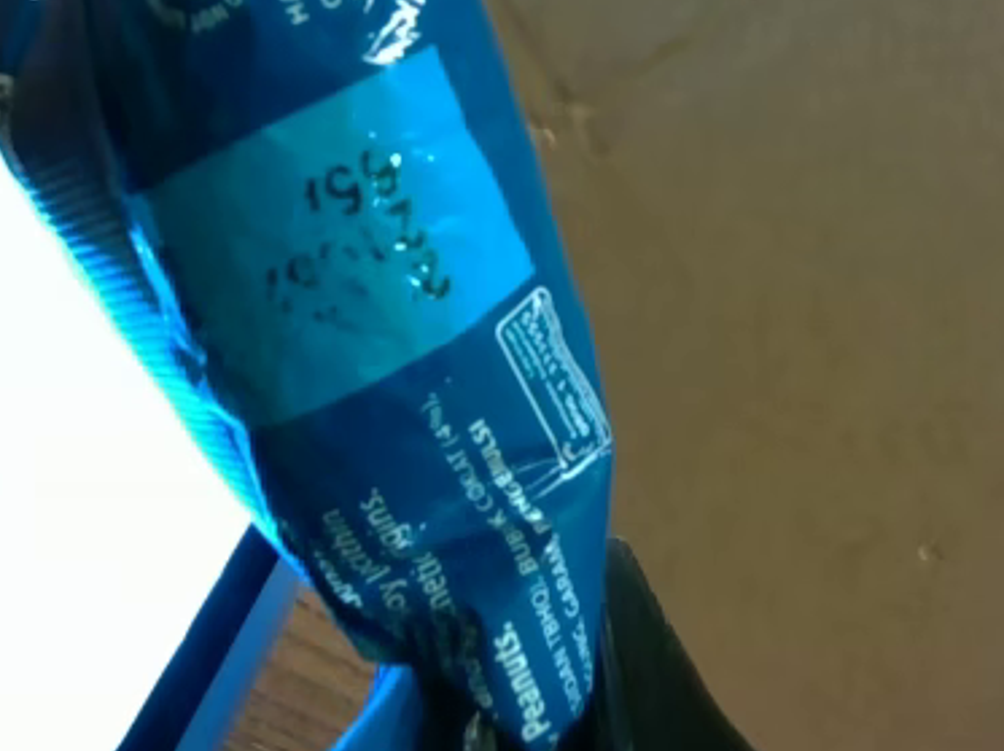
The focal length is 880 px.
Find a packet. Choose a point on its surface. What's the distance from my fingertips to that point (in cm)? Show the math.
Where the fingertips would meet: pixel (541, 586), depth ≈ 9.5 cm
Packet: pixel (232, 63), depth ≈ 5.8 cm
Ahead = object depth - fingertip depth = 5.8 - 9.5 = -3.7 cm
Right of the fingertips ≈ -2.1 cm
Down from the fingertips ≈ -4.8 cm
Total distance = √(ahead² + right² + down²) = √((-3.7)² + (-2.1)² + (-4.8)²) = 6.4 cm
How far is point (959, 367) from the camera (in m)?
0.24
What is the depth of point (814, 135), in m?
0.20
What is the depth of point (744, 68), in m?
0.19
